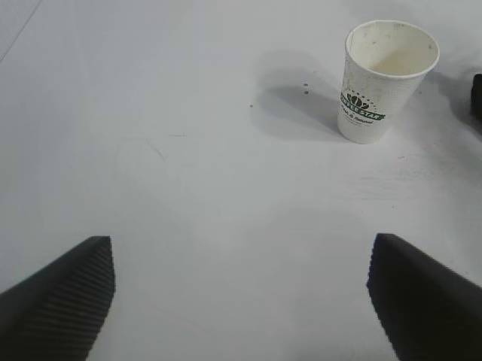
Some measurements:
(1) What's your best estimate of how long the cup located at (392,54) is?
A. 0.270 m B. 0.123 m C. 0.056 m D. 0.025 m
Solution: B
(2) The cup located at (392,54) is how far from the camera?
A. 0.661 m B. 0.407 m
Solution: B
